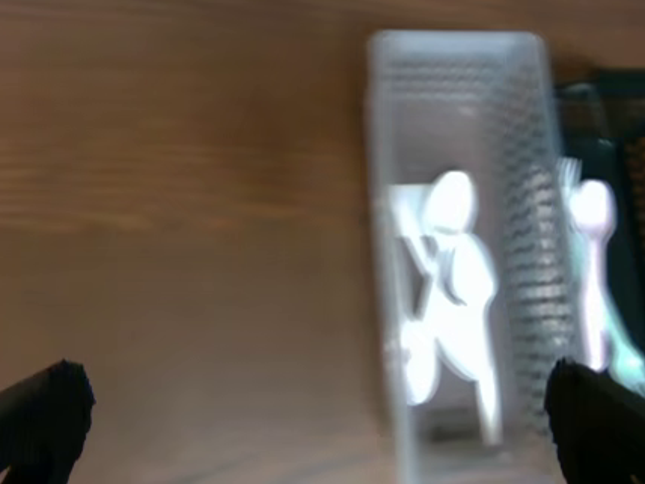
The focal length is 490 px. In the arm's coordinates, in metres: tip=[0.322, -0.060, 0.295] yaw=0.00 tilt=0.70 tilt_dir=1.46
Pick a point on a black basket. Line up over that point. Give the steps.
Black basket: pixel (630, 115)
Going straight down, the gripper lands at: (276, 349)
Error right in the picture ≈ 0.284 m
Error up in the picture ≈ 0.187 m
Picture right, in the arm's axes = (cos(yaw), sin(yaw)) = (cos(0.00), sin(0.00)) = (1.000, 0.000)
Picture up, in the arm's axes = (-sin(yaw), cos(yaw)) = (0.000, 1.000)
Move = error right × picture right + error up × picture up = 0.284 × (1.000, 0.000) + 0.187 × (0.000, 1.000) = (0.284, 0.187) m
New position = tip + move = (0.322, -0.060) + (0.284, 0.187) = (0.606, 0.127) m
Length of the move = √(0.284² + 0.187²) = 0.340 m
Lined up already (within 0.02 m)? 0.340 ≥ 0.02, so no
